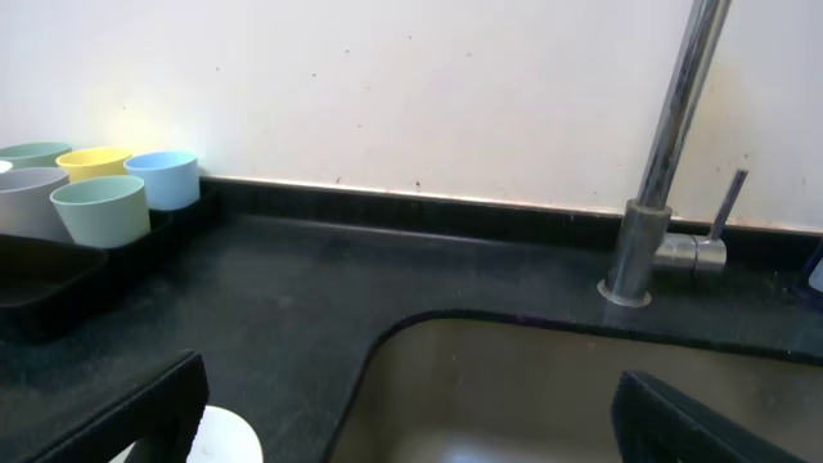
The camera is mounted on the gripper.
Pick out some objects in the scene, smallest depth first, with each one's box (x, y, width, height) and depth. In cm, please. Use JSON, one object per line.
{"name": "sink basin", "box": [325, 319, 498, 144], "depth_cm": 35.5}
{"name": "metal faucet", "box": [598, 0, 149, 307], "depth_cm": 37.9}
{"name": "light green cup", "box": [50, 175, 100, 73], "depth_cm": 39.1}
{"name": "black tray", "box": [107, 211, 68, 85], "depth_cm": 40.6}
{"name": "gray cup", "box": [0, 167, 71, 76], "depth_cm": 41.3}
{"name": "black tray", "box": [0, 235, 108, 107], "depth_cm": 41.3}
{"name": "yellow cup", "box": [57, 147, 74, 36], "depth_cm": 47.8}
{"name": "blue cup", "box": [123, 152, 76, 59], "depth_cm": 48.6}
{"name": "black tray", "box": [170, 181, 50, 66], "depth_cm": 49.4}
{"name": "light green cup", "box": [0, 143, 72, 27], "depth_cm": 53.4}

